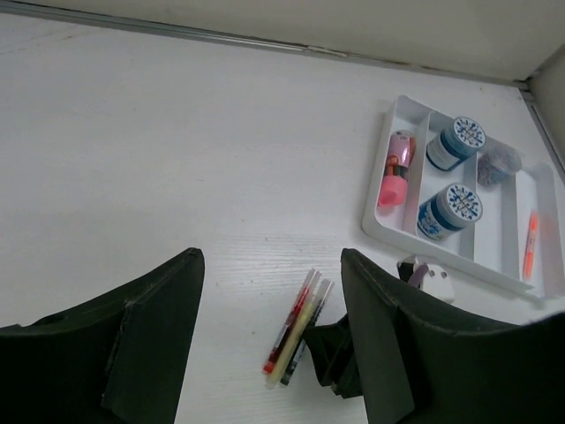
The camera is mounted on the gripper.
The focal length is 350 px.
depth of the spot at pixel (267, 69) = 60 centimetres.
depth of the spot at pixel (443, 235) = 51 centimetres.
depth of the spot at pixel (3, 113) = 44 centimetres.
